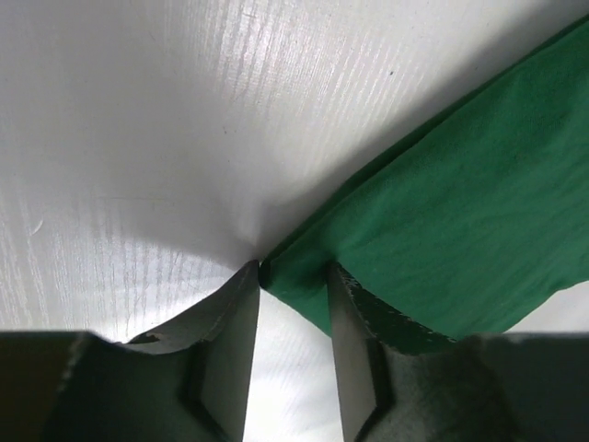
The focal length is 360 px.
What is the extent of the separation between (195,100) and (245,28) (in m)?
0.023

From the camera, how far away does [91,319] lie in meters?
0.133

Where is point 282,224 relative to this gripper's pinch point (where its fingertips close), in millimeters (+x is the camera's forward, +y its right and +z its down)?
(-7, -3, -19)

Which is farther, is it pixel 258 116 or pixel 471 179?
pixel 471 179

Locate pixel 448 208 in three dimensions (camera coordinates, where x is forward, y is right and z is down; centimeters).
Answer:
(15.7, 6.7, -0.9)

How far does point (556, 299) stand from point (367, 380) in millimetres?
420

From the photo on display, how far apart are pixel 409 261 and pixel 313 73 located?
0.331 ft

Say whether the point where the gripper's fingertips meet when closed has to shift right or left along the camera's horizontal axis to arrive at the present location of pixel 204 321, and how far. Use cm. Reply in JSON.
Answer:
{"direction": "left", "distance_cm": 2.0}

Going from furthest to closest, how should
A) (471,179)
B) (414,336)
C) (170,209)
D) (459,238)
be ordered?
(459,238) → (471,179) → (170,209) → (414,336)

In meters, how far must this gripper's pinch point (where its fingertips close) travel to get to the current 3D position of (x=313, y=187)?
0.036

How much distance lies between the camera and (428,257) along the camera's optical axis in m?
0.175

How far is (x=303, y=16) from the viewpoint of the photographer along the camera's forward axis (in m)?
0.098

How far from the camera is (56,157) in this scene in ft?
0.307

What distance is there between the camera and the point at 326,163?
0.434ft

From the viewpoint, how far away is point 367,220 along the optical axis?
0.461 ft

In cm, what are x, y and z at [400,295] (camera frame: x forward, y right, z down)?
(18.9, 5.6, 3.5)

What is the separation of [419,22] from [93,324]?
15.5cm

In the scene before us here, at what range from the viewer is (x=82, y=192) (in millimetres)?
102

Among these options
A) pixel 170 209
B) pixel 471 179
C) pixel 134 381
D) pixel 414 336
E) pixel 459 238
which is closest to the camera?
pixel 134 381

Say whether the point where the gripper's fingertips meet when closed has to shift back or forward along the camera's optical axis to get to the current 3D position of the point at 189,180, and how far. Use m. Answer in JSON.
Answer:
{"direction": "back", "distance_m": 0.036}

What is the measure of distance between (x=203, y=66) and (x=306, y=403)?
9.90 inches

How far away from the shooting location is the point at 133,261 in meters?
0.124

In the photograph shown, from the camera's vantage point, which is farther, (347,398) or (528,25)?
(528,25)

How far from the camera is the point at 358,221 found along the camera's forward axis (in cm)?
13.9

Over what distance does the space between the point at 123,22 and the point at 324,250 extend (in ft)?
0.321

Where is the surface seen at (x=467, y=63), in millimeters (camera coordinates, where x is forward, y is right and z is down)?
(130, 63, -60)
